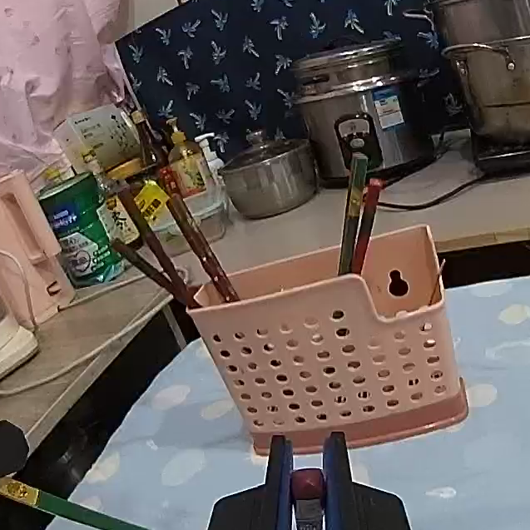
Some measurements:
In reality, the basket at x=317, y=354 is 7.1 inches wide.
The camera sees the basket at x=317, y=354 at a depth of 14.8 inches.
